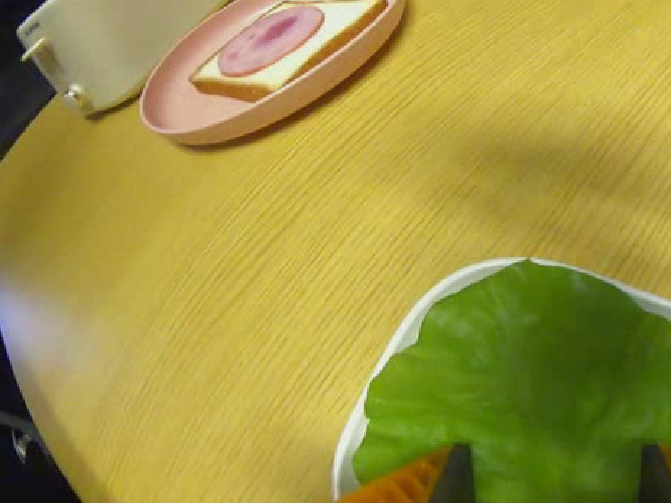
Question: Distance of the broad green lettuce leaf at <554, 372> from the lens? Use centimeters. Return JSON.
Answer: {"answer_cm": 13}

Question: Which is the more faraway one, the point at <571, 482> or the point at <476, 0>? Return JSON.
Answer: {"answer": "point at <476, 0>"}

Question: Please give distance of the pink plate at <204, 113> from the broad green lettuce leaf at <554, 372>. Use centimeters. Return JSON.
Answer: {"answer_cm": 30}

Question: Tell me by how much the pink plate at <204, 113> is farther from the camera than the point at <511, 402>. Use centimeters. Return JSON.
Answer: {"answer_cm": 19}

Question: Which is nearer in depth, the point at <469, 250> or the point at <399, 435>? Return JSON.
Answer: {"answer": "point at <399, 435>"}

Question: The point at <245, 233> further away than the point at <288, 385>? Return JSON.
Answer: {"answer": true}

